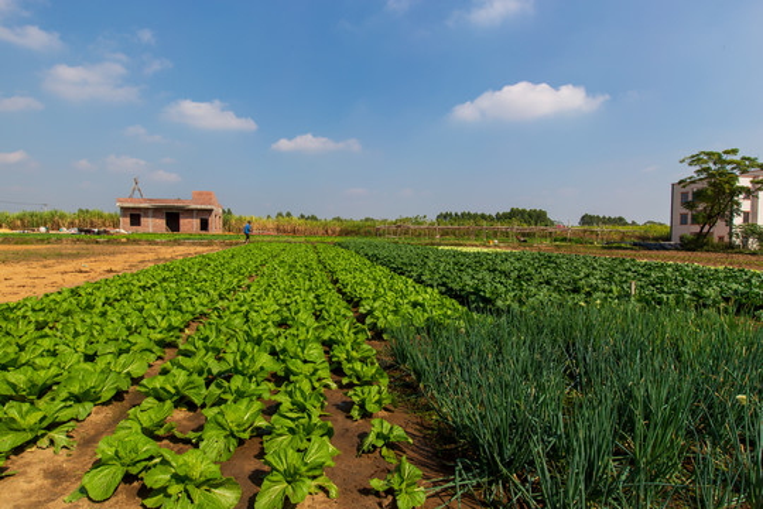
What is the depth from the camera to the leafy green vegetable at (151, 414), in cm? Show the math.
Edge pixels: (129, 412), (173, 412)
Physical size across the view ~ 27.9 cm
Size in the image = 173 - 129 = 44 px
Focal length ~ 380 px
Depth = focal length * physical size / size in the image = 380 * 27.9 / 44 = 241.0 cm
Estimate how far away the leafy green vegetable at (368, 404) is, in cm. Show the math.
Edge pixels: (346, 394), (390, 394)
Physical size across the view ~ 32.5 cm
Size in the image = 390 - 346 = 44 px
Depth = focal length * physical size / size in the image = 380 * 32.5 / 44 = 280.7 cm
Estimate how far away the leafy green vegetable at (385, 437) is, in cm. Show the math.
Edge pixels: (370, 424), (412, 442)
Physical size across the view ~ 27.3 cm
Size in the image = sqrt((412 - 370)**2 + (442 - 424)**2) = 46 px
Depth = focal length * physical size / size in the image = 380 * 27.3 / 46 = 225.5 cm
